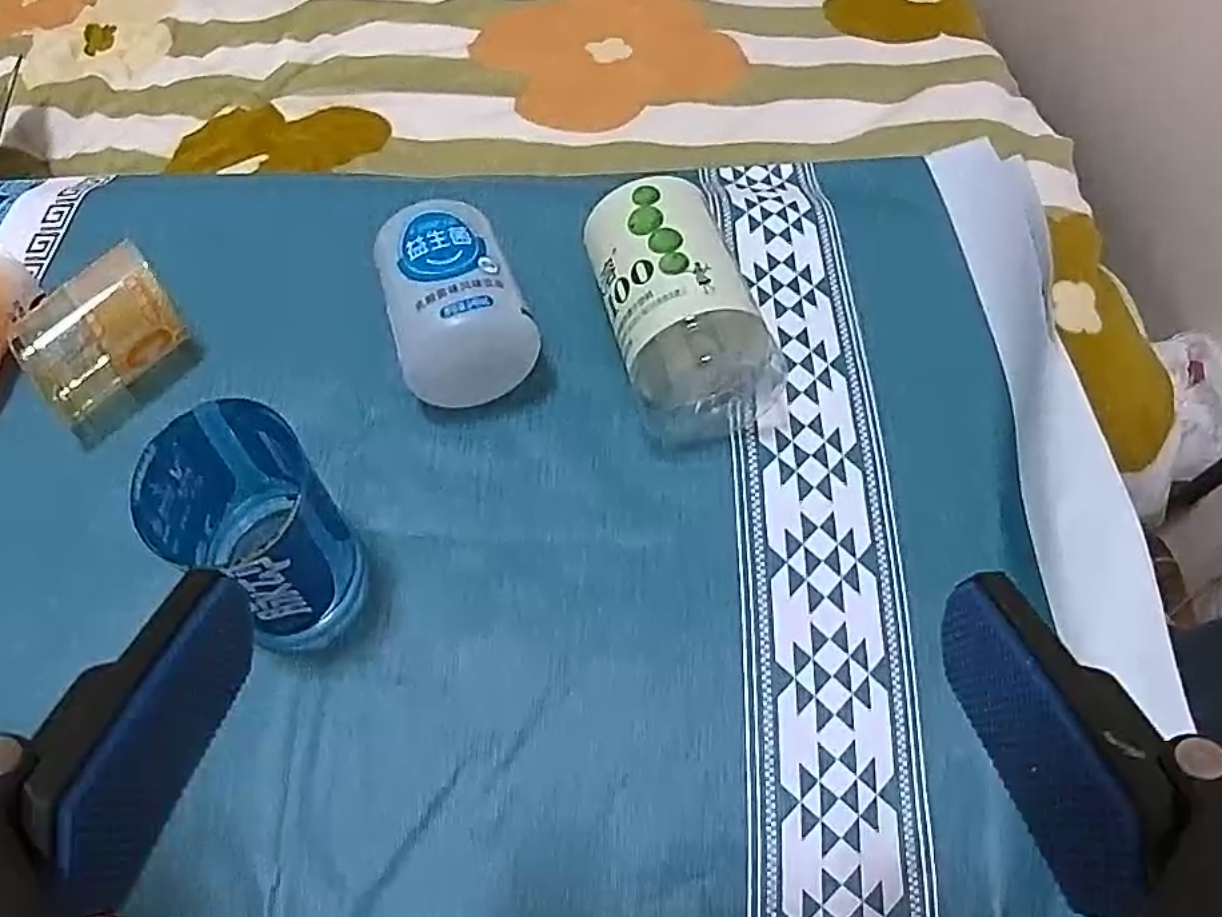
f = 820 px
Query: If sunlight bounced off a mirror at the white bottle @ [454, 306] and landed on the orange-labelled jar, which way in the frame would the reflected light travel, right or left?
Result: left
Query: Which side edge of the image does the white bottle @ [454, 306] fail to be nearer to than the orange-labelled jar, right or left?
Result: left
